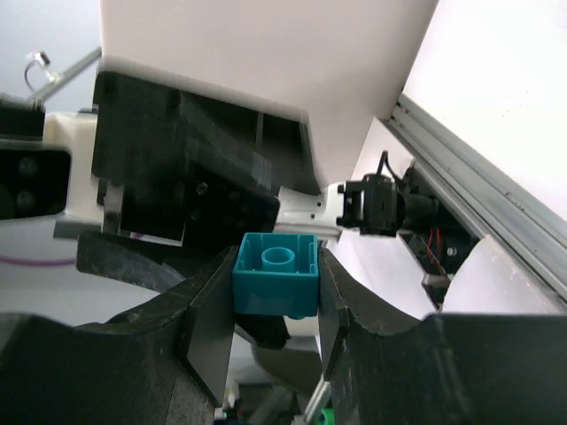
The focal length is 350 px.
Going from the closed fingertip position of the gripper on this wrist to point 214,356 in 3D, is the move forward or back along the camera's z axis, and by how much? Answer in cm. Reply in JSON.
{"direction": "back", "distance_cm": 5.3}

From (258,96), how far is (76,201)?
54.9cm

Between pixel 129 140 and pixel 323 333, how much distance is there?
13.2 cm

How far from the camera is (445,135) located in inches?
21.25

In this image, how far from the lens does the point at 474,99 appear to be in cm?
48.2

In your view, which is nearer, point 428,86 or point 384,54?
point 428,86

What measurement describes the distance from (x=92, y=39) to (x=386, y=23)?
180.9 cm

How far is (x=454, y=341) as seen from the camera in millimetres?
33

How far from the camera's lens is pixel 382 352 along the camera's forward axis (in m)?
0.048

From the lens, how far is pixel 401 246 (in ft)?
2.014

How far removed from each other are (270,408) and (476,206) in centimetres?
283.7

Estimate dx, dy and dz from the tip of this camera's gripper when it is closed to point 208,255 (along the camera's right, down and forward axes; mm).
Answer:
(-36, 4, 25)

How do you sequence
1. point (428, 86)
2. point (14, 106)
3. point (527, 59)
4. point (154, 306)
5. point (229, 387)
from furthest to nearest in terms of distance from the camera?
point (229, 387), point (428, 86), point (527, 59), point (14, 106), point (154, 306)

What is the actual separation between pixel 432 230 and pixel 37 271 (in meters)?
3.105

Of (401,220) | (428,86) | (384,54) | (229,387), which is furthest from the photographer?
(229,387)

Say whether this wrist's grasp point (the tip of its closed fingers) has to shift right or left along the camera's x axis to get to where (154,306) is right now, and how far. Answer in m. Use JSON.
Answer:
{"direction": "left", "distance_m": 0.027}

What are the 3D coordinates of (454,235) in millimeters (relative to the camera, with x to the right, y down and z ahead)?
(229, 35, 487)

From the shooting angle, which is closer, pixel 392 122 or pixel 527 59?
pixel 527 59

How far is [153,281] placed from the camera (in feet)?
0.549

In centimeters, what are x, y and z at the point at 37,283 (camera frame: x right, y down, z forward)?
(-196.2, 57.1, 265.9)

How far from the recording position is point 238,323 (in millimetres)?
133

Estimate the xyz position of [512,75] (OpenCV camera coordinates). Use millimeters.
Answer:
(272, -165, 423)

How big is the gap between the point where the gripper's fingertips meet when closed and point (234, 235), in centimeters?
5.2

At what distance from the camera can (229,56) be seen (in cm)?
63.9

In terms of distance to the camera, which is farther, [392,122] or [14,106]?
[392,122]

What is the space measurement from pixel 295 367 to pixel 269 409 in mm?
1179

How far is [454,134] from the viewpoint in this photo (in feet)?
1.698
